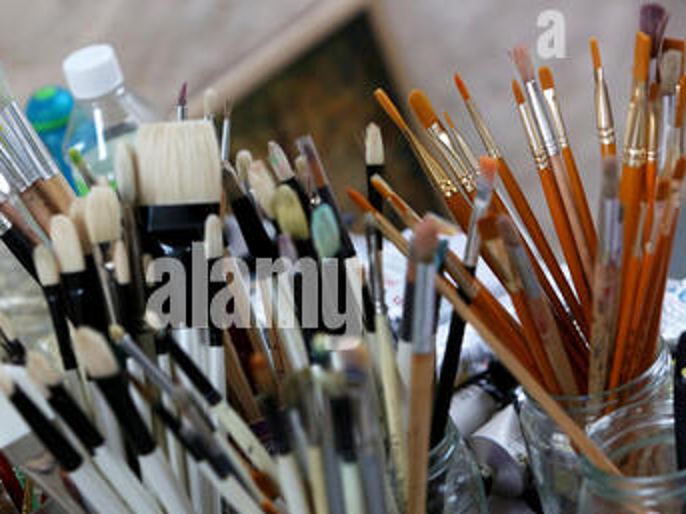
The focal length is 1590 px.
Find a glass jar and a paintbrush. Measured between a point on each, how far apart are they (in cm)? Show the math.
Glass jar: at (565, 459), depth ≈ 84.8 cm
Paintbrush: at (457, 321), depth ≈ 82.6 cm
Offset across the image ≈ 9.5 cm
Depth offset = 84.8 - 82.6 = 2.2 cm
Total distance = √(offset across the image² + depth offset²) = √(9.5² + 2.2²) = 9.8 cm
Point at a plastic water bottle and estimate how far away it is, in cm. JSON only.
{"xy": [99, 111], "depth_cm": 123.6}
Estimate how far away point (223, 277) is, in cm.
82.0
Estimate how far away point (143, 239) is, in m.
0.841
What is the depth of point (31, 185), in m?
0.864
